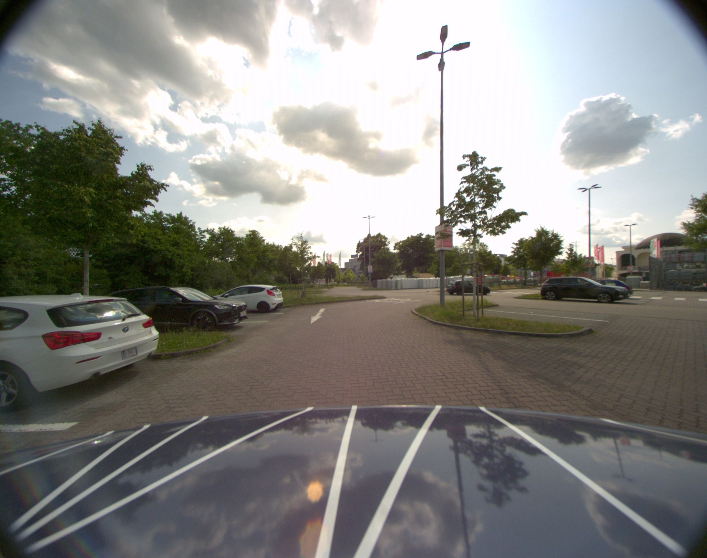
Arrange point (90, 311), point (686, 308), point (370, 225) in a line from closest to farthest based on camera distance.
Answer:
point (90, 311) → point (686, 308) → point (370, 225)

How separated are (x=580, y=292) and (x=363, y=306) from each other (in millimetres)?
13802

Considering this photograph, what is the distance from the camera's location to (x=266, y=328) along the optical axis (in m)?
9.08

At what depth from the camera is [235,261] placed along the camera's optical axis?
44.9 m

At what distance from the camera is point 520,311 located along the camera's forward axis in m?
12.3

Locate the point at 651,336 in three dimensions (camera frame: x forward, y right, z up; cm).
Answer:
(703, 840, -155)

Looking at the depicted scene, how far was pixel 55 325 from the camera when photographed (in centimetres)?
341

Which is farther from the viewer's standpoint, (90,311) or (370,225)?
(370,225)

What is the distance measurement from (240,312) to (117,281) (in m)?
11.7

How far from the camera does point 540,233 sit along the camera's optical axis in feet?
64.5

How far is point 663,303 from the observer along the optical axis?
15344mm

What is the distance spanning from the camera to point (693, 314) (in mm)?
10706

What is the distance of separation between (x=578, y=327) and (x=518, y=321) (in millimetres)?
1718

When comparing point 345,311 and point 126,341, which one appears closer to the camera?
point 126,341

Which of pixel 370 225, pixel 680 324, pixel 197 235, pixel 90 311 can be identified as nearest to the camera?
pixel 90 311

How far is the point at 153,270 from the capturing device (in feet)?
53.0

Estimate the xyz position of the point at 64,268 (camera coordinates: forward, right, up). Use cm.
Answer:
(1236, -1447, 66)

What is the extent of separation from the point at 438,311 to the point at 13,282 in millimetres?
16476

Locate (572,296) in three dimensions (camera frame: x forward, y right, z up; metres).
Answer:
(16.11, 14.09, -0.93)

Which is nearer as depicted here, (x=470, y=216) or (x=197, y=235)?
(x=470, y=216)

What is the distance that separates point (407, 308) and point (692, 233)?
8145cm

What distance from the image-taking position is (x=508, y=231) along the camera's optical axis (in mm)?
7430

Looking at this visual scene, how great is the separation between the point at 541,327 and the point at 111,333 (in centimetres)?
1081
